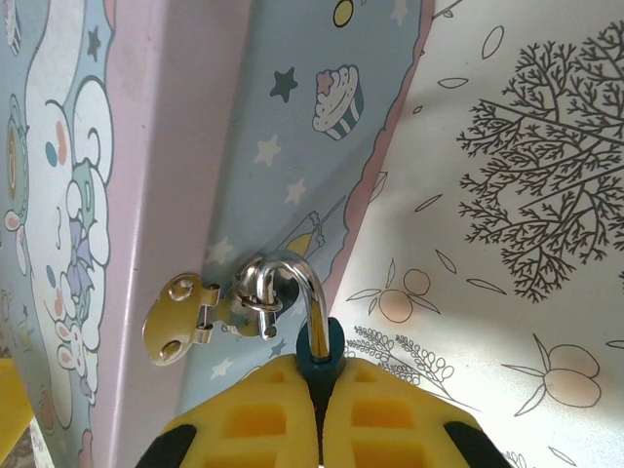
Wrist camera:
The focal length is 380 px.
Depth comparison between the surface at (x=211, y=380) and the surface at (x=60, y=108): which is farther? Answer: the surface at (x=211, y=380)
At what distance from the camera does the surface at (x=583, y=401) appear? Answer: 8.7 cm
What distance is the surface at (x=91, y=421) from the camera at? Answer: 9.3 cm
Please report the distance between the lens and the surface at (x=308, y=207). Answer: 9.7 cm
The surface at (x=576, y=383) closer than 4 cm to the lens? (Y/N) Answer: N
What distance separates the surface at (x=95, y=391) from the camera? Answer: 8.8 cm
